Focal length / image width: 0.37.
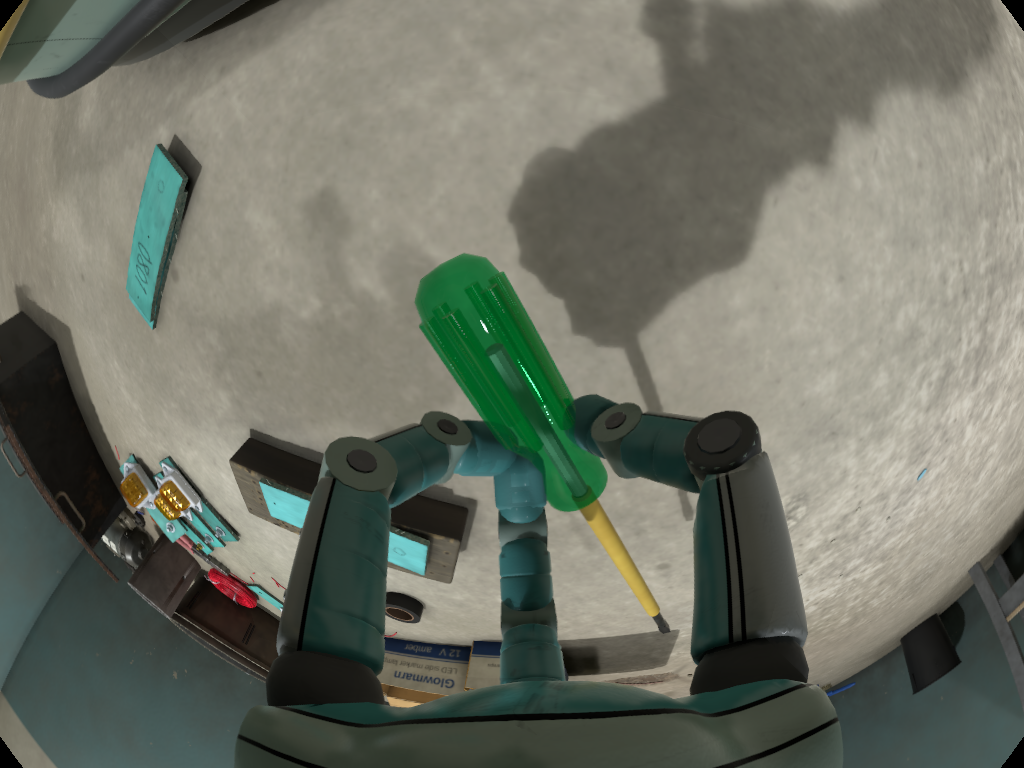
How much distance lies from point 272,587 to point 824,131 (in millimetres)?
821

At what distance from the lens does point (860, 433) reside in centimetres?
20.9

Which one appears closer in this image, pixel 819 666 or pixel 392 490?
pixel 392 490

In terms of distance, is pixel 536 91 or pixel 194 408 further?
pixel 194 408

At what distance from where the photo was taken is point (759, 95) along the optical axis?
0.118 meters

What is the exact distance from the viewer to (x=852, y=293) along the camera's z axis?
0.160 meters

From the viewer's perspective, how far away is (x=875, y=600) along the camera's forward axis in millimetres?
382

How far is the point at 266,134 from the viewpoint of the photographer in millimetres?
150

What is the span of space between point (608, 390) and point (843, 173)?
0.650 ft

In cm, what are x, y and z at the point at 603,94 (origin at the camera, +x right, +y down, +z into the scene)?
(4.2, -13.4, 13.4)

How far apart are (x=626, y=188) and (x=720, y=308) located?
0.271 feet

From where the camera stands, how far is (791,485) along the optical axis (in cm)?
24.2

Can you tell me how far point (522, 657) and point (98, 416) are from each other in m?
0.707

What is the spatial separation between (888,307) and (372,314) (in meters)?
0.339

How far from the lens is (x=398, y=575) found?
1.180 feet

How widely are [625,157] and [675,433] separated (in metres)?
0.137

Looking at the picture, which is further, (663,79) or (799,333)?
(799,333)

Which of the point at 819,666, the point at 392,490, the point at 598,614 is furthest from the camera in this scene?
the point at 819,666

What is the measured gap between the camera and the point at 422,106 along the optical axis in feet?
0.473

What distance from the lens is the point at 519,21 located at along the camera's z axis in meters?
0.117

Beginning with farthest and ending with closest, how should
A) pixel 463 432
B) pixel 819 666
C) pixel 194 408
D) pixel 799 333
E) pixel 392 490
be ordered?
pixel 819 666 > pixel 194 408 > pixel 799 333 > pixel 463 432 > pixel 392 490

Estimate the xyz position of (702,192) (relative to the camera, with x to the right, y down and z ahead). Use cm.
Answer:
(9.4, -9.5, 15.2)

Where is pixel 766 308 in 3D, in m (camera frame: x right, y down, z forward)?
(0.145, -0.043, 0.176)
